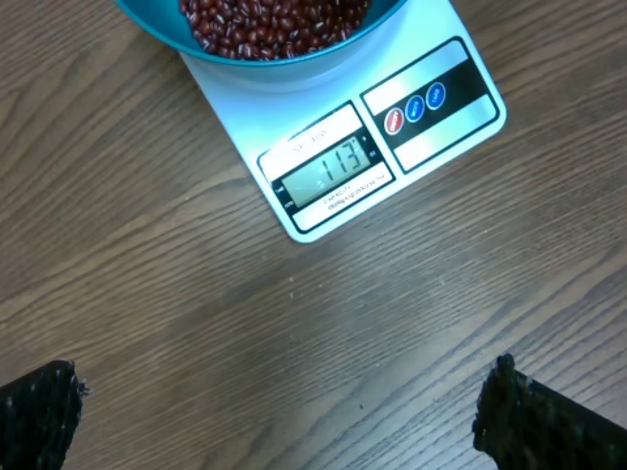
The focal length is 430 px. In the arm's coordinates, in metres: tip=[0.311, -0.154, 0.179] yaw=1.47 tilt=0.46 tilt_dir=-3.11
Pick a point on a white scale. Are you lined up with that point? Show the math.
White scale: pixel (346, 136)
Going straight down, the gripper lands at: (304, 286)
Error right in the image ≈ 0.026 m
Error up in the image ≈ 0.093 m
Image right, in the arm's axes = (cos(yaw), sin(yaw)) = (cos(1.47), sin(1.47)) = (0.101, 0.995)
Image up, in the arm's axes = (-sin(yaw), cos(yaw)) = (-0.995, 0.101)
Move = error right * image right + error up * image up = 0.026 * (0.101, 0.995) + 0.093 * (-0.995, 0.101) = (-0.090, 0.035) m
New position = tip + move = (0.311, -0.154) + (-0.090, 0.035) = (0.221, -0.119) m
Distance to move = sqrt((-0.090)^2 + 0.035^2) = 0.097 m
Lined up (within 0.02 m)? 0.097 >= 0.02, so no
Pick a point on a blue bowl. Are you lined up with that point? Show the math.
Blue bowl: pixel (170, 18)
Going straight down, the gripper lands at: (304, 286)
Error right in the image ≈ -0.071 m
Error up in the image ≈ 0.150 m
Image right, in the arm's axes = (cos(yaw), sin(yaw)) = (cos(1.47), sin(1.47)) = (0.101, 0.995)
Image up, in the arm's axes = (-sin(yaw), cos(yaw)) = (-0.995, 0.101)
Move = error right * image right + error up * image up = -0.071 * (0.101, 0.995) + 0.150 * (-0.995, 0.101) = (-0.156, -0.055) m
New position = tip + move = (0.311, -0.154) + (-0.156, -0.055) = (0.155, -0.209) m
Distance to move = sqrt((-0.156)^2 + (-0.055)^2) = 0.165 m
Lined up (within 0.02 m)? 0.165 >= 0.02, so no
